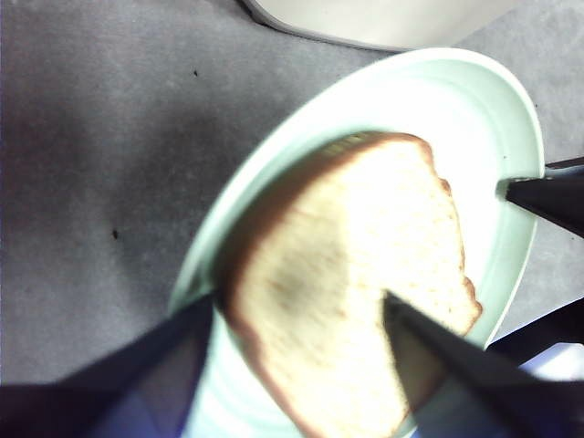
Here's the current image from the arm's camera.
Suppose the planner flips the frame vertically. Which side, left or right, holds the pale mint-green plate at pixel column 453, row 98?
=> Right.
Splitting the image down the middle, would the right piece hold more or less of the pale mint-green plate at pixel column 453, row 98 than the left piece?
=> More.
